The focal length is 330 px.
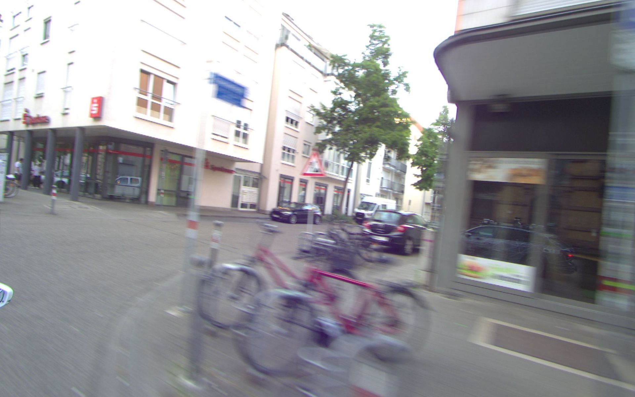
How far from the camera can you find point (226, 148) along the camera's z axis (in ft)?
59.8

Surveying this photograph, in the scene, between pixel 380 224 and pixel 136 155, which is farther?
pixel 136 155

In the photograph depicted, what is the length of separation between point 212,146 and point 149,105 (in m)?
3.70

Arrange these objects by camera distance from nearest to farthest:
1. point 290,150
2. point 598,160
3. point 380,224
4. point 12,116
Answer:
point 598,160 → point 380,224 → point 12,116 → point 290,150

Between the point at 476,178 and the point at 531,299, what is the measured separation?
6.92ft

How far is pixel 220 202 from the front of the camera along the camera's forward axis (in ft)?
69.9

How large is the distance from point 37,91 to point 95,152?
446 cm

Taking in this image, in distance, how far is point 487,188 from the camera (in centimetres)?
583

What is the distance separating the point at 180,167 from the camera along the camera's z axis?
18791mm

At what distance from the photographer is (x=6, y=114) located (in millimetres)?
19882

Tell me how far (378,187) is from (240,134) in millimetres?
24271

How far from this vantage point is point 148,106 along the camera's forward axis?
58.8 feet

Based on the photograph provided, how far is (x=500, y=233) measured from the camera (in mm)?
5753

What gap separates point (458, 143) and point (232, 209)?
1899 centimetres

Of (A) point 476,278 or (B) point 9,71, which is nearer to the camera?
(A) point 476,278

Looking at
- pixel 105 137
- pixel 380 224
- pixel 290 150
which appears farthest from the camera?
pixel 290 150

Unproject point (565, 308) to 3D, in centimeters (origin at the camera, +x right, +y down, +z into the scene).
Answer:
(380, 150, 504)

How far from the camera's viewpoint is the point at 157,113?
17.4 m

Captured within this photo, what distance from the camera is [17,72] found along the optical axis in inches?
754

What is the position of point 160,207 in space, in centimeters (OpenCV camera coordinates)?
(-865, 0, 1788)

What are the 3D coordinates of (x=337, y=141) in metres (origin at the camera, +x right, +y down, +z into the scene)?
(1.45, -4.90, 25.07)

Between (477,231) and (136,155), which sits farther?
(136,155)

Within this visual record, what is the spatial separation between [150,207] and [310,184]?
1438 centimetres
